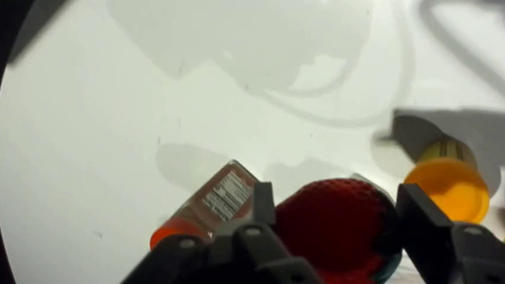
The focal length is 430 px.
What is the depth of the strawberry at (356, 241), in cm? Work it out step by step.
Real size ≈ 4.4 cm
Edges: (302, 187), (391, 275)
Apparent size = √((391 - 302)² + (275 - 187)²) = 125 px
Distance from the camera = focal length · real size / apparent size = 430 · 4.4 / 125 = 15.1 cm
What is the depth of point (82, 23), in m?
0.40
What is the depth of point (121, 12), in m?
0.38
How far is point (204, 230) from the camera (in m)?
0.31
